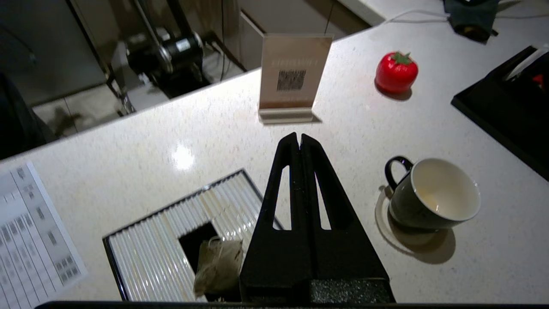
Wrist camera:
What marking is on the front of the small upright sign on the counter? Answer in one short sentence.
It has a square QR code printed on it.

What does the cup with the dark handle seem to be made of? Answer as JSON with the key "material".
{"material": "ceramic"}

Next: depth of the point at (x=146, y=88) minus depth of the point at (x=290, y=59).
Approximately 86.4 centimetres.

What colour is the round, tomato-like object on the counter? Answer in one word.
Red

